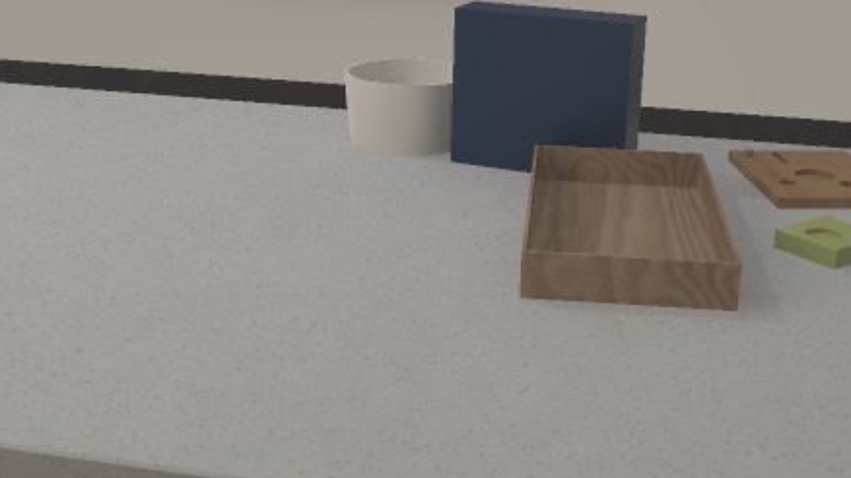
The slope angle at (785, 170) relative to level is 0 degrees.
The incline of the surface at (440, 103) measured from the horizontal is 86 degrees.
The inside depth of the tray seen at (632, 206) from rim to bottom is 0.032 meters.
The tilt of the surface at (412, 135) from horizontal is 83 degrees.
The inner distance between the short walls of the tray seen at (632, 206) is 0.277 meters.
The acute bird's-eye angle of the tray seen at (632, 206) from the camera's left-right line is 83 degrees.
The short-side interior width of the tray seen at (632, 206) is 0.144 meters.
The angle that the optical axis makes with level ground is 20 degrees.
